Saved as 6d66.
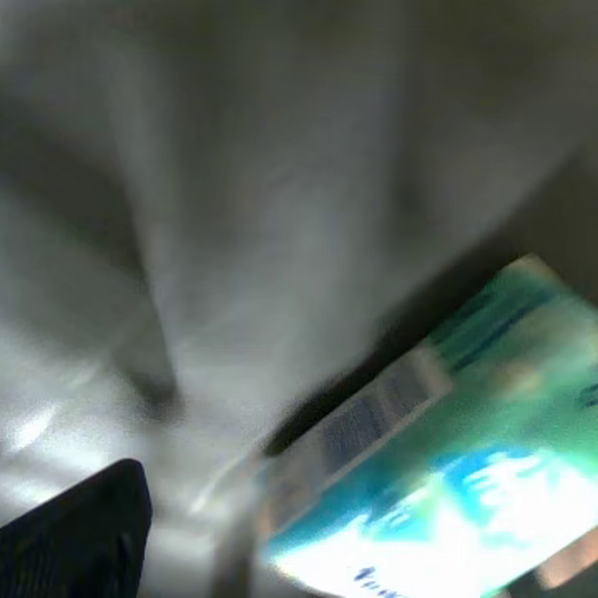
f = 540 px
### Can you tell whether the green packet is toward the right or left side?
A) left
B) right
B

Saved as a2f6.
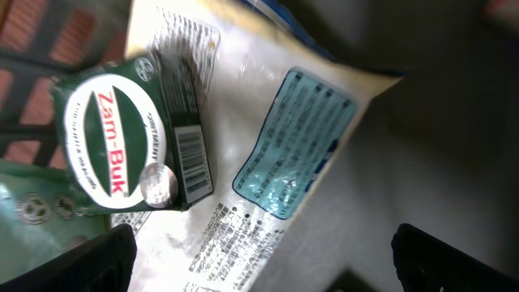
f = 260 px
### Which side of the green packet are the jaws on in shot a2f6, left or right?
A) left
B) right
B

